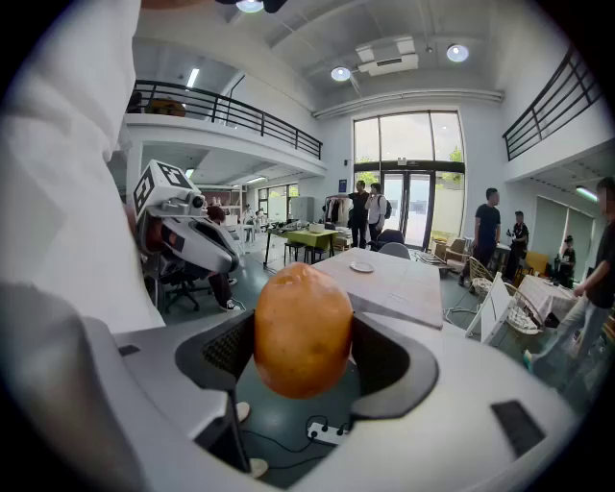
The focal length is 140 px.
Query: depth from camera for the small white plate at (360, 267)
No need to be exact.
Result: The depth is 0.9 meters.
Query: need distance the small white plate at (360, 267) to pixel (256, 240)
No need to be exact.
Result: Approximately 4.5 meters.
Query: closest to cam between pixel (256, 240) and pixel (362, 254)?
Result: Pixel (362, 254) is closer.
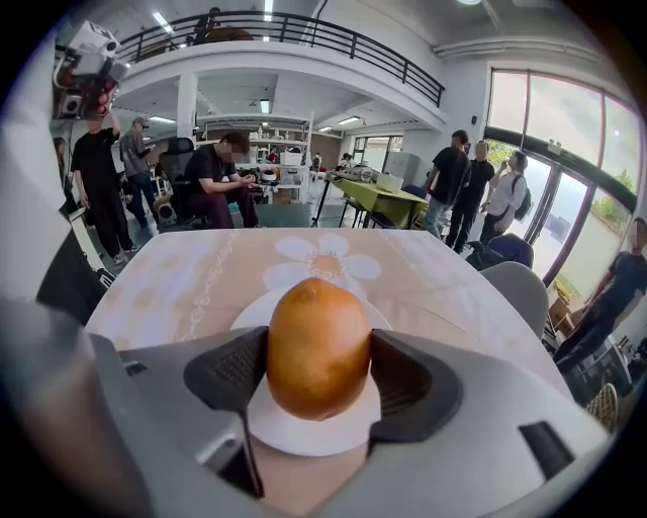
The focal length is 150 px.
Query: depth from camera for pixel (302, 230)
No need to be exact.
Result: The depth is 0.3 meters.
Query: need distance pixel (200, 308) to pixel (211, 197)
No need to be exact.
Result: Approximately 1.3 meters.
Query: closest to cam between pixel (423, 300) and pixel (211, 197)?
Result: Pixel (423, 300) is closer.
